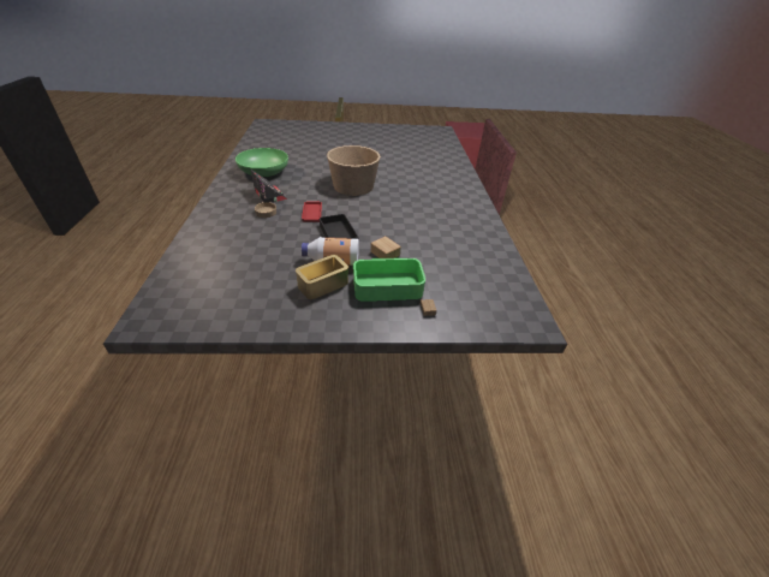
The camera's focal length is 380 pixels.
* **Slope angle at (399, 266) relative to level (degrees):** 88 deg
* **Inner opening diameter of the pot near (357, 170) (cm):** 14.1 centimeters
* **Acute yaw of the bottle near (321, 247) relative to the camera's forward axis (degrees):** 88 deg
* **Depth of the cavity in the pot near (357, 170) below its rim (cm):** 8.9 centimeters
